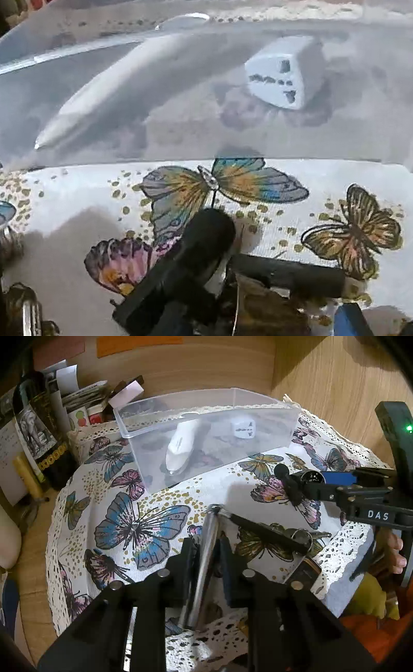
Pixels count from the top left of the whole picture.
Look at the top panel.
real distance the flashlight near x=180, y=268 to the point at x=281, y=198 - 6.0 cm
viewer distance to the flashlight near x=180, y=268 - 12.7 cm
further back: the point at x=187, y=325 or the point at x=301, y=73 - The point at x=301, y=73
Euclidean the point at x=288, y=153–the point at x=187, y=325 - 10.3 cm
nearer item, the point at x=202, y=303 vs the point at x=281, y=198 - The point at x=202, y=303
